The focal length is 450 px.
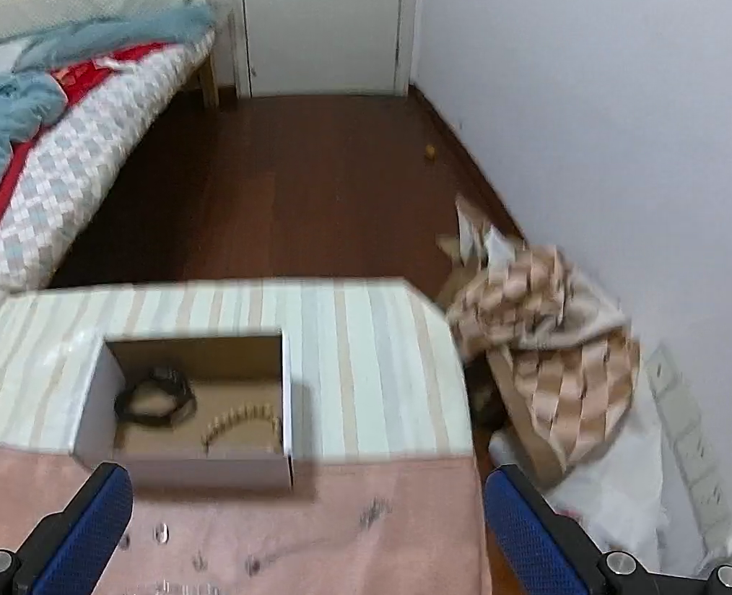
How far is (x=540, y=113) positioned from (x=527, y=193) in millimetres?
251

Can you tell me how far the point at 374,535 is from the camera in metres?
0.325

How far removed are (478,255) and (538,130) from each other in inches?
18.59

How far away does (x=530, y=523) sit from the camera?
8.3cm

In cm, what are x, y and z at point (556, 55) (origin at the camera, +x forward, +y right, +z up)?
(95.0, 50.4, 62.5)

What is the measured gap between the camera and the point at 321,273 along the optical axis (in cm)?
120.5

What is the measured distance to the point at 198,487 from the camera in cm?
33.4

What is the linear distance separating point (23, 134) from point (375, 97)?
1.901m

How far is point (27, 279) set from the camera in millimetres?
528

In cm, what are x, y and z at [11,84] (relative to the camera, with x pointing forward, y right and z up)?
(75.2, -84.6, 57.0)

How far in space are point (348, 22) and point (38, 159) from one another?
1.810m

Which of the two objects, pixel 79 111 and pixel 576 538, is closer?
pixel 576 538

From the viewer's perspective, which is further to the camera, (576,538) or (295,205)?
(295,205)

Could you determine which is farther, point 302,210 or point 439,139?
point 439,139

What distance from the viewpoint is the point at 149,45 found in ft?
4.348

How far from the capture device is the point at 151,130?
6.103 feet

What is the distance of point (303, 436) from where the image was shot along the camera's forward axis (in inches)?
15.11
